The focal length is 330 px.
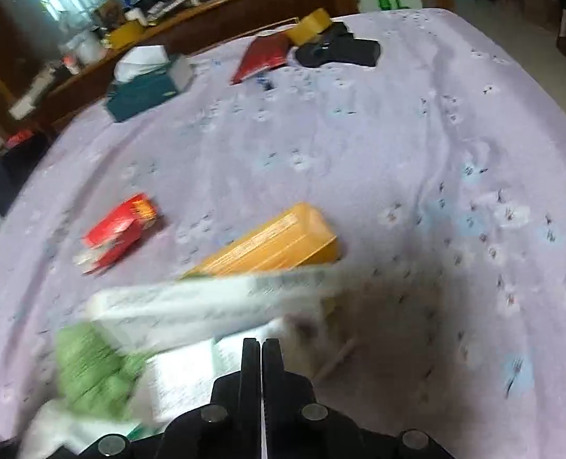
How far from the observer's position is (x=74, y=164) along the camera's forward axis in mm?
477

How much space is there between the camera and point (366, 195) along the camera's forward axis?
226 millimetres

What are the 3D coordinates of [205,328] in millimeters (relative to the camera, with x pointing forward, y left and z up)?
(138, 35, -44)

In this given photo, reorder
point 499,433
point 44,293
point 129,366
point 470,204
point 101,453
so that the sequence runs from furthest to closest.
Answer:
1. point 44,293
2. point 470,204
3. point 129,366
4. point 499,433
5. point 101,453

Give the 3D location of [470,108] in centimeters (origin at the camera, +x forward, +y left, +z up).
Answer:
(25.2, -17.6, 11.7)

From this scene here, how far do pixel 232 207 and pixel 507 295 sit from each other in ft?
0.690

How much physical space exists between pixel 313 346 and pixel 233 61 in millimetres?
494

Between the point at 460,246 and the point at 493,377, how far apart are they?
0.081 meters

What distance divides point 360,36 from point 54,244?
1.682 ft

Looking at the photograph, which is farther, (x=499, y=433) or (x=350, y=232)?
(x=350, y=232)

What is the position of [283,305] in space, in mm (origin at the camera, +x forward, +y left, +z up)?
(136, 0, -32)

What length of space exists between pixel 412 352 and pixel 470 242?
79 millimetres

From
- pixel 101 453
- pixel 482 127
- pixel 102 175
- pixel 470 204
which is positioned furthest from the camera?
pixel 102 175

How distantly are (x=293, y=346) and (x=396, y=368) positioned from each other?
0.060 m

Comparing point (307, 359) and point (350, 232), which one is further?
point (350, 232)

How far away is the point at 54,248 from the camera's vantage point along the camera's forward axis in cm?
32.1

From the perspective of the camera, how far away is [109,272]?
0.266 m

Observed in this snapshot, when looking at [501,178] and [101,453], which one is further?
[501,178]

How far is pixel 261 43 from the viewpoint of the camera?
480mm

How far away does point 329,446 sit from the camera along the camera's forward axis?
0.060m

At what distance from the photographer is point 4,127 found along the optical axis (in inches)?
40.58

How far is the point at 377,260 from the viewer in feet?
0.626

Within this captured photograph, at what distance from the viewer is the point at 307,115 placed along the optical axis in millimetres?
318
